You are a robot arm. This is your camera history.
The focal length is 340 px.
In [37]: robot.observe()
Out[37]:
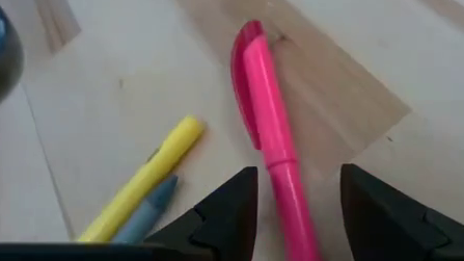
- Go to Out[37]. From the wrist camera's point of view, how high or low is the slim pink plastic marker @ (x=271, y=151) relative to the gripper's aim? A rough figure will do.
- Up 8 mm.
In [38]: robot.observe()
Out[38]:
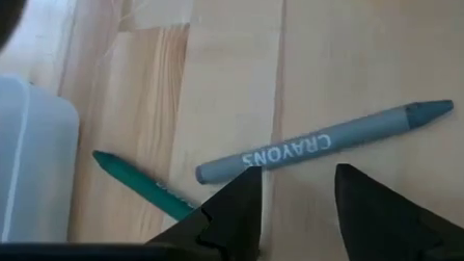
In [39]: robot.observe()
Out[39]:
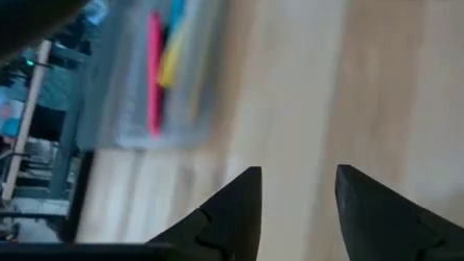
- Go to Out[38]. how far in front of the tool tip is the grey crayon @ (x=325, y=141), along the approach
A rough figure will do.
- Around 6 mm.
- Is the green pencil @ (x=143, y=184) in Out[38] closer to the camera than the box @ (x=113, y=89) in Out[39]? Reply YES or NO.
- YES.
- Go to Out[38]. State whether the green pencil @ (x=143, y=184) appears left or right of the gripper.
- Left.
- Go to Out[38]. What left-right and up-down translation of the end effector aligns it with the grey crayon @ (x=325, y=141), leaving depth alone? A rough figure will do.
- Right 8 mm, up 12 mm.
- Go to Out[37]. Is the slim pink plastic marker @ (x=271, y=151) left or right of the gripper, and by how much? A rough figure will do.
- Left 10 mm.
